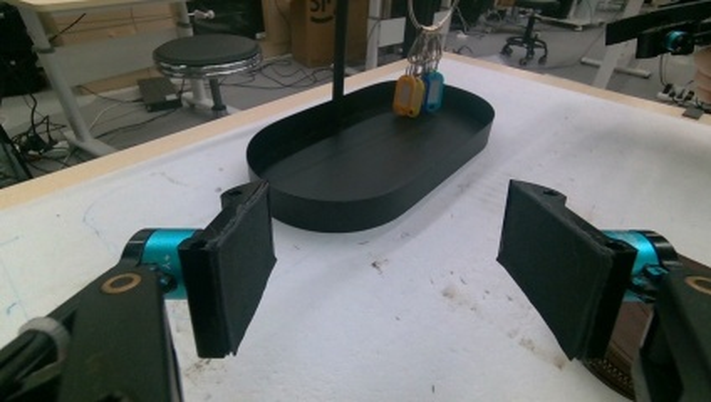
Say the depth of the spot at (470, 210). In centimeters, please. 30.1 centimeters.
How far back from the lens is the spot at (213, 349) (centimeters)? 7.4 centimeters.
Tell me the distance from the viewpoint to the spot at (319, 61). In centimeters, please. 259.2 centimeters.
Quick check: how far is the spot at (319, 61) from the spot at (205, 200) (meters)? 2.500 meters.
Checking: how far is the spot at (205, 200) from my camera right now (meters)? 0.300 meters.
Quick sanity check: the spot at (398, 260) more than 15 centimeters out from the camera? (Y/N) Y.
